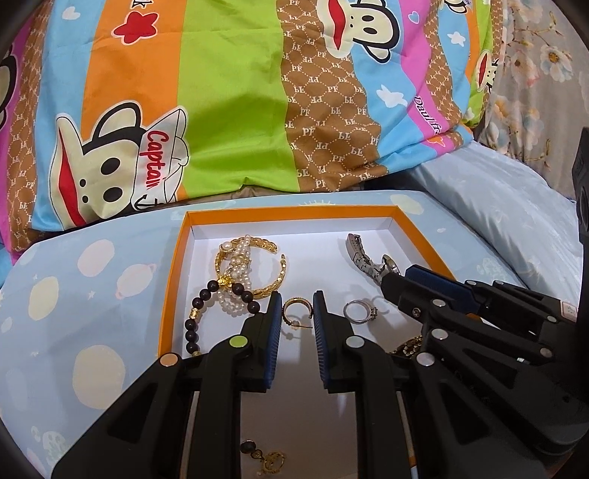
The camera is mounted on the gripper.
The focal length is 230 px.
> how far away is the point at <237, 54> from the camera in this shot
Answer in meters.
0.230m
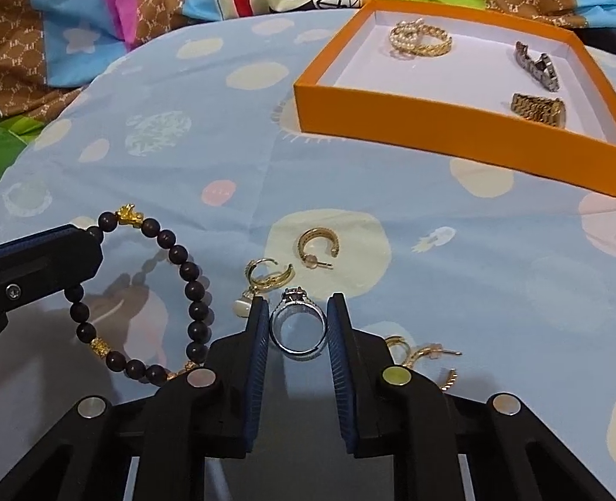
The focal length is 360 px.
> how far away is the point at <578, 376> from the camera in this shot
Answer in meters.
0.104m
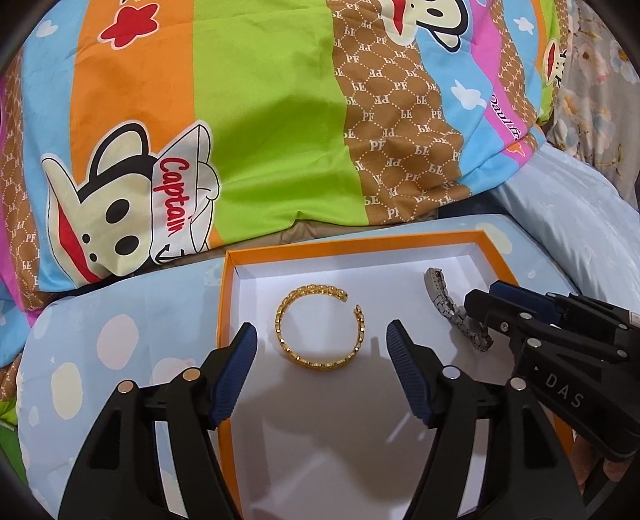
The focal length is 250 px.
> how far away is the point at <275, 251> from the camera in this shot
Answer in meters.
0.171m
